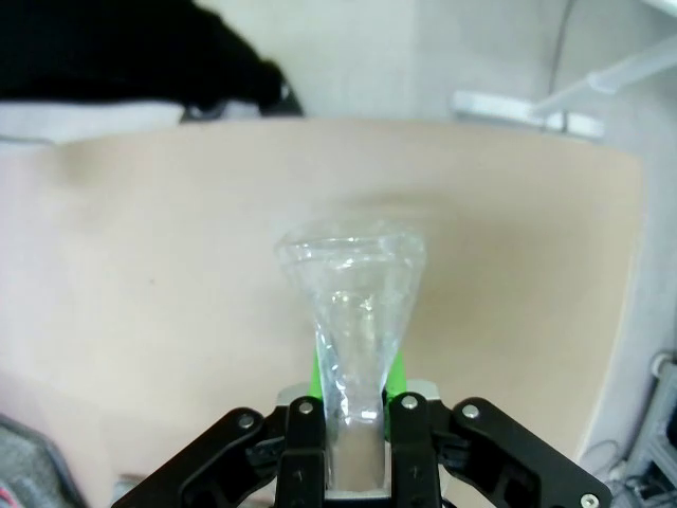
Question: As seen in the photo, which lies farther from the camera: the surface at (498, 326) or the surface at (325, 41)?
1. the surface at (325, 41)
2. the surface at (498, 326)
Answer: 1

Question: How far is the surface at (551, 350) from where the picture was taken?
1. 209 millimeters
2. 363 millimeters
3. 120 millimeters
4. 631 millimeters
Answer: 1

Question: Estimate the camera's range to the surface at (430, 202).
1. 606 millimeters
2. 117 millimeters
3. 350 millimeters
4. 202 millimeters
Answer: 4

